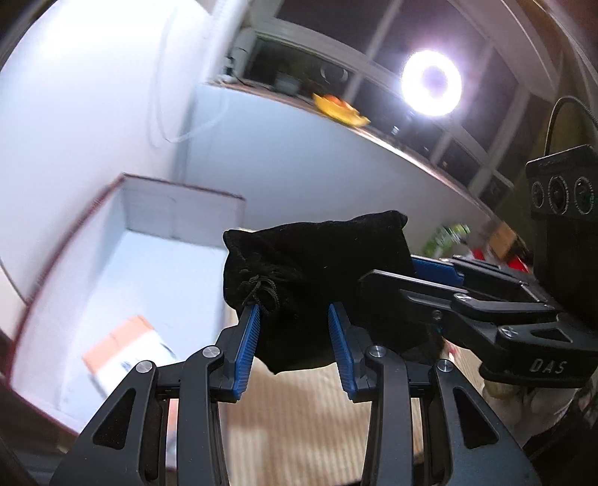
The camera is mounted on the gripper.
Input: Tell me the distance between the orange-and-white packet at (123, 347) and the open white box at (149, 239). (in metres) A rough figure will do.
Output: 0.20 m.
Input: Tell me the distance between the spot at (470, 240) and the yellow bowl at (338, 110). (in metres) A rough figure will do.
Output: 1.04 m.
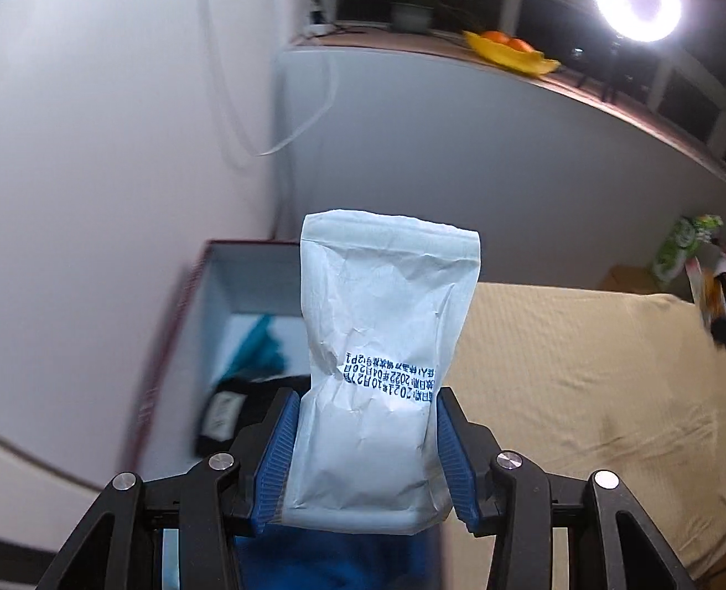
Input: Tell me the distance between the white pouch at (383, 361) and the spot at (205, 476). (in metres) A rough figure will do.
Output: 0.07 m.
Input: Tell me the distance between the spot at (418, 509) and the open red box at (195, 294). (in metres) A rough figure will do.
Output: 0.22 m.
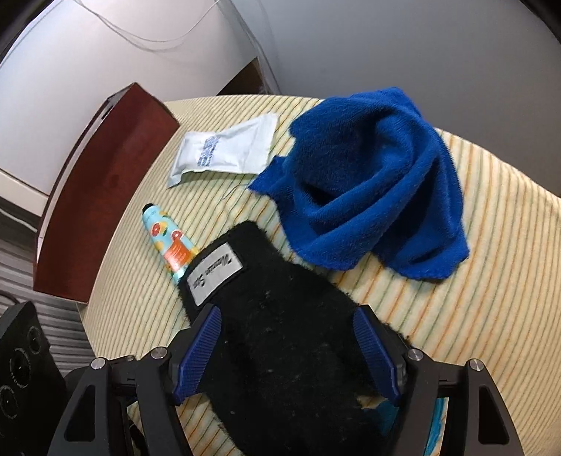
Input: Tell me the distance between the spot at (416, 163) and the spot at (144, 170). (in metres) A rough figure will do.
Output: 0.32 m.
Input: Tell me the distance between the spot at (298, 371) and the spot at (210, 106). (in metres) A rough figure will do.
Output: 0.31 m.
